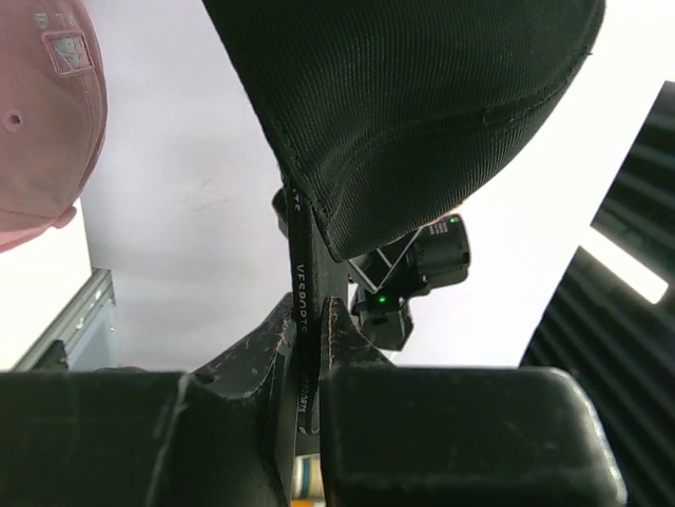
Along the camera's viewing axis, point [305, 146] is 9.3 centimeters out.
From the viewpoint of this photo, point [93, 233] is 76.0 centimeters away.
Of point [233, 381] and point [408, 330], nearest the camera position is point [233, 381].
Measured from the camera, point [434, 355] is 96.8 centimeters away.
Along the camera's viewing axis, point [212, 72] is 64.9 centimeters out.
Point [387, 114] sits 9.6 centimeters from the camera.
